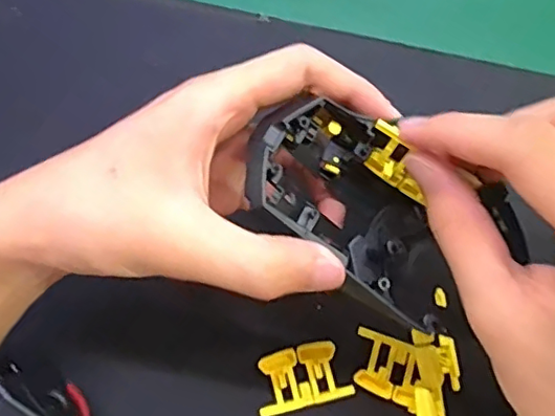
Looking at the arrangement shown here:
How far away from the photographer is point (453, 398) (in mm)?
291

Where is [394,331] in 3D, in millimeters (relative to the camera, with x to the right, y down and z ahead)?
(53, 55, 287)

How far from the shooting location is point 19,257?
0.213m

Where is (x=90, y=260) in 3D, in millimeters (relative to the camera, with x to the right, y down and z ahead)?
(-67, 18, 211)

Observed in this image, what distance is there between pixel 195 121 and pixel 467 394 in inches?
7.12

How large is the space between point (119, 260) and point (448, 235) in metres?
0.116

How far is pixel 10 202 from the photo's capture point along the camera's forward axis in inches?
8.52

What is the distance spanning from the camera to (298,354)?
29.0 centimetres

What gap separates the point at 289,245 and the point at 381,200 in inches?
2.66

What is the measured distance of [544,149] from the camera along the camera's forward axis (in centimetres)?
17.9

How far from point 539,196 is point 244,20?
20.5cm

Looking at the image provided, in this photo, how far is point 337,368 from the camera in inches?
11.50

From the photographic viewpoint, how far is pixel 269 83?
217mm

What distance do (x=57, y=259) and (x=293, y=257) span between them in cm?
8.5

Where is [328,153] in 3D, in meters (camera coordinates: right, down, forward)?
(0.021, -0.024, 0.245)

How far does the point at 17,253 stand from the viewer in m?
0.211

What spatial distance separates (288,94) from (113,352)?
6.66 inches

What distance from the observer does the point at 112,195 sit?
0.207 metres
